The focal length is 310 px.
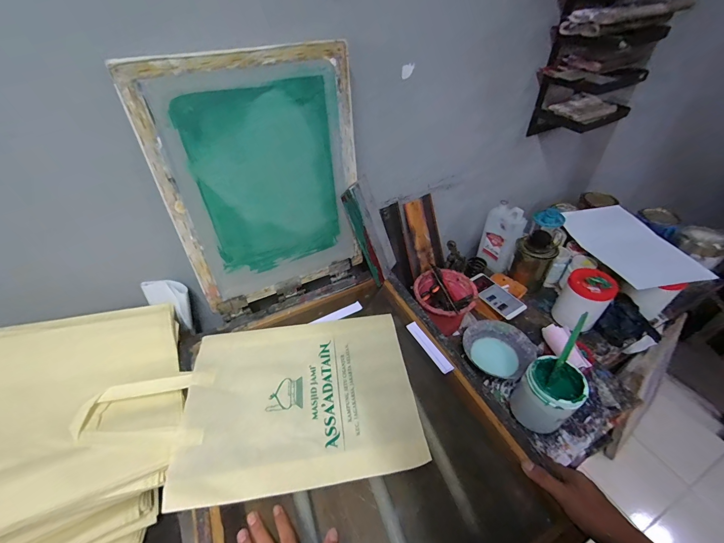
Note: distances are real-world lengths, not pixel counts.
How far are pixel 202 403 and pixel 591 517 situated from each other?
1.964 ft

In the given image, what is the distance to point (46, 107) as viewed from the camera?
56.5 centimetres

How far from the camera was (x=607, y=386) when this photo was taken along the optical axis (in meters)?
0.70

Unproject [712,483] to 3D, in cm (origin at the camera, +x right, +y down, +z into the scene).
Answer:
(125.2, 75.6, 112.4)

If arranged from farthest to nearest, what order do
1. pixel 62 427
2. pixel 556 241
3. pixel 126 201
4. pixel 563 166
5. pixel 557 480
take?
pixel 563 166 → pixel 556 241 → pixel 126 201 → pixel 62 427 → pixel 557 480

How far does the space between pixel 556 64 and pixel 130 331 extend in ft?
3.94

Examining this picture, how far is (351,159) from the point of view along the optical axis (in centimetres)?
63.7

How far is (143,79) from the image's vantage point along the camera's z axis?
1.463 feet

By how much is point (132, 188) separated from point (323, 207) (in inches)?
16.52

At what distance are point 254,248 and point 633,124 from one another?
1.05m

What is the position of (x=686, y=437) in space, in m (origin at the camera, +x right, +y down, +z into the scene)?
(1.283, 0.655, 1.243)

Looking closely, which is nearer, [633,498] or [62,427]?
[62,427]

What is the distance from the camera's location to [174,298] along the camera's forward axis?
27.24 inches

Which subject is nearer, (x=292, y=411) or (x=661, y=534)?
(x=292, y=411)

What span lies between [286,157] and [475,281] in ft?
2.02

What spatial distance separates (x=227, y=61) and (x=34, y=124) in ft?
1.31

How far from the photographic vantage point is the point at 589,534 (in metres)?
0.41

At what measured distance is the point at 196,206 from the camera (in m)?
0.56

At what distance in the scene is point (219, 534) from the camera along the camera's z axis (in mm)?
438

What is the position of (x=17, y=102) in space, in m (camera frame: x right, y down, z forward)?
(-0.594, -0.291, 0.541)

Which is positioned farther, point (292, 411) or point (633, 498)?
point (633, 498)

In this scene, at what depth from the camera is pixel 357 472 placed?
48.0 centimetres

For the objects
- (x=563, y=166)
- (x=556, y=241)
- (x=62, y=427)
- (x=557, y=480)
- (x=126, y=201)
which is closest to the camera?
(x=557, y=480)
